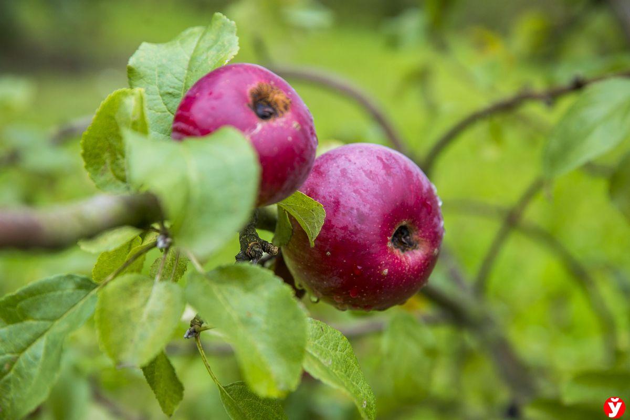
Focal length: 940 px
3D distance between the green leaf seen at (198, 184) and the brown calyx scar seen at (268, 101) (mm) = 58
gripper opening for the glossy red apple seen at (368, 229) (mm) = 63
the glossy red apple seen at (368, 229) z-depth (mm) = 390
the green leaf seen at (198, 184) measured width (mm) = 38
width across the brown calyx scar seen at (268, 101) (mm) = 16
